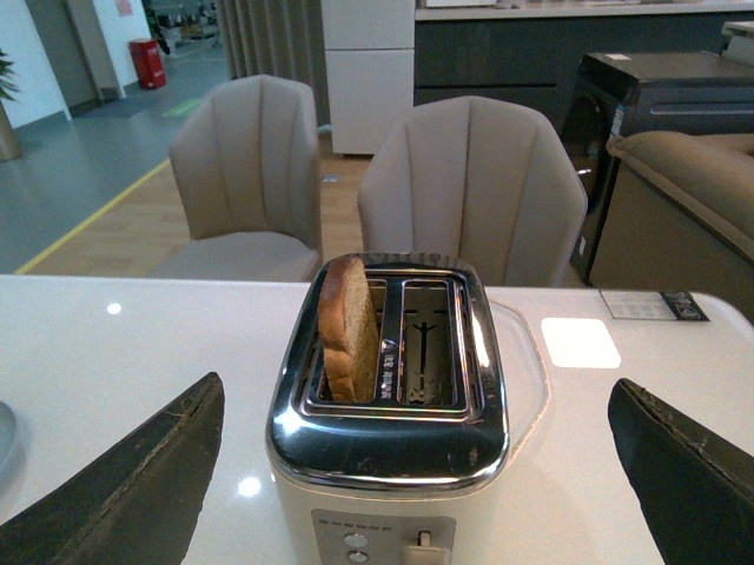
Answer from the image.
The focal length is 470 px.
[request] gripper-frame offset to the toaster at <389, 453>? (Unit: metres) Format: JSON Positive means right and up and forward.
[reply] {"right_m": -0.001, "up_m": -0.146, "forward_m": 0.108}
[request] What distance is the bread at <350, 330> from the robot's fingertips? (Unit: metres) Format: JSON
[reply] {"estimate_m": 0.235}
